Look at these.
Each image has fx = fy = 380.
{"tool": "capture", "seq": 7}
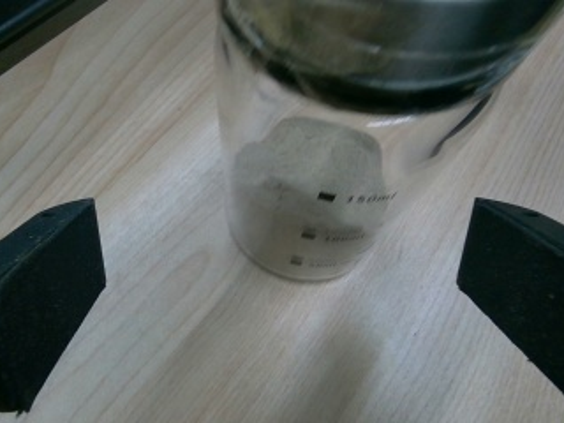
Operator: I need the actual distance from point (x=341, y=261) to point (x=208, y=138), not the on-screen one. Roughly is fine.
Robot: 8cm
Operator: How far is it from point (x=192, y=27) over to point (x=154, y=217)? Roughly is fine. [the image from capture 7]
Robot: 11cm
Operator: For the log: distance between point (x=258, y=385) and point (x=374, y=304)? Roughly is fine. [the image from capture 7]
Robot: 5cm
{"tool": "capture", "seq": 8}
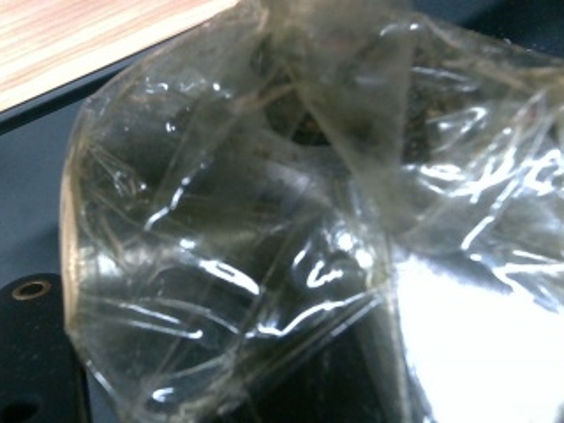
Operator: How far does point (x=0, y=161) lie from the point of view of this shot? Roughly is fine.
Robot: 18cm
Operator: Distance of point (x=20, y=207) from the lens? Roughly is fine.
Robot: 17cm
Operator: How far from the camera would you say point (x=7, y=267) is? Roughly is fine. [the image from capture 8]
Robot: 16cm
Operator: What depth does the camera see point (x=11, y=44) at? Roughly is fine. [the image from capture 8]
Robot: 22cm
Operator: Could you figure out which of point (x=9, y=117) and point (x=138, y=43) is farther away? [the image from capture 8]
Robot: point (x=138, y=43)
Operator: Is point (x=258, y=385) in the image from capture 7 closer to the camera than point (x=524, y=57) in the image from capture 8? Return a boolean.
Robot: true
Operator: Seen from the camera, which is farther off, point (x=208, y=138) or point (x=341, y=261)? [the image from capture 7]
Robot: point (x=208, y=138)
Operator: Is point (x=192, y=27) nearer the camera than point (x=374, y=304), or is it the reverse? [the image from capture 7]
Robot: point (x=374, y=304)
